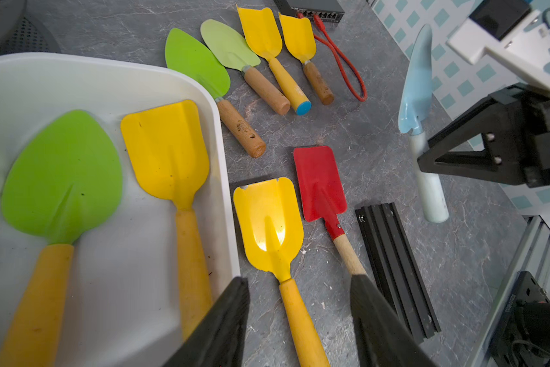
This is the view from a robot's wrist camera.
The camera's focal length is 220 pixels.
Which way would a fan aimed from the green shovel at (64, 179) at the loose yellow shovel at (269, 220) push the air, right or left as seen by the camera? Right
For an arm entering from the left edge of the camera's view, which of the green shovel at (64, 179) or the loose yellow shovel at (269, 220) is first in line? The green shovel
